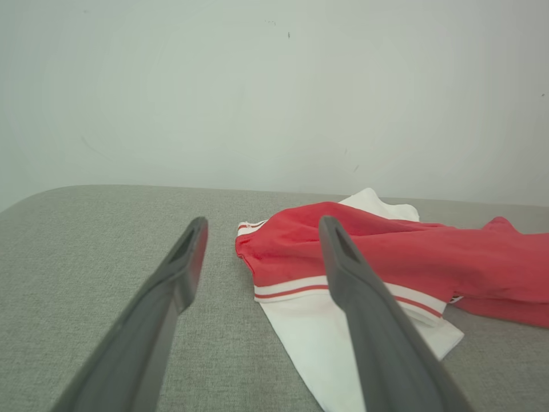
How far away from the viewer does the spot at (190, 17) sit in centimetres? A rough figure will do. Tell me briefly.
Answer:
48 cm from the camera.
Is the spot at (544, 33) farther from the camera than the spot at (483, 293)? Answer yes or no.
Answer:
Yes.
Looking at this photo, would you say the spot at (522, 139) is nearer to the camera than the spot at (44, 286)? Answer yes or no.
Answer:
No.
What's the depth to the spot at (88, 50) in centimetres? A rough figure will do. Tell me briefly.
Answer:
The spot at (88, 50) sits about 48 cm away.
